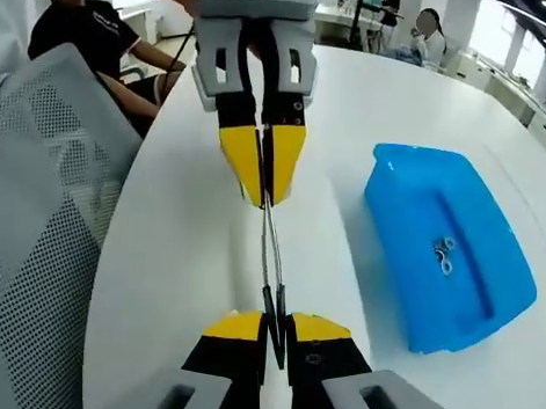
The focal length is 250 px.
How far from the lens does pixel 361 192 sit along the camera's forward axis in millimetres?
223

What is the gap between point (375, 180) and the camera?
195 mm

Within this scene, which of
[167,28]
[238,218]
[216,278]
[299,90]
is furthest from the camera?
[167,28]

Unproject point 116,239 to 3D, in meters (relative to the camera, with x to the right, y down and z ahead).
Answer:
(-0.130, 0.029, 0.172)

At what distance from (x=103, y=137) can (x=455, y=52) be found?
8.974 feet

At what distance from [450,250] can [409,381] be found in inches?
4.87

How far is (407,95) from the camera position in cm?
41.1

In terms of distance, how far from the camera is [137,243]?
0.563ft

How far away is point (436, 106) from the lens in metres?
0.407

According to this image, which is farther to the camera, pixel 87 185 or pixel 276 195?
pixel 87 185

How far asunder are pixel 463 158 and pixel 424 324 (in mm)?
178

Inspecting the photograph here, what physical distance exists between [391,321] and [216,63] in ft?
0.681

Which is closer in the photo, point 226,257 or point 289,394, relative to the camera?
point 289,394

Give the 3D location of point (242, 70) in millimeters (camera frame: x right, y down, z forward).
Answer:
(-19, -83, 135)

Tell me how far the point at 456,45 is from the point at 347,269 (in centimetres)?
264.0

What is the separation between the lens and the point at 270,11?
0.394ft

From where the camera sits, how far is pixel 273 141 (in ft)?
0.450

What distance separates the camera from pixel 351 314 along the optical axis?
0.150m

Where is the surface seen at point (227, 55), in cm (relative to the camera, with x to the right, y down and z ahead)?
(-2.8, -9.1, 12.8)

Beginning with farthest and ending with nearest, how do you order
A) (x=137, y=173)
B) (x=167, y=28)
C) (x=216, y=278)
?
(x=167, y=28)
(x=137, y=173)
(x=216, y=278)

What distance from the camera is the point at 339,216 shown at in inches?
8.04

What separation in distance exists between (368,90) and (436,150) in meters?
0.254
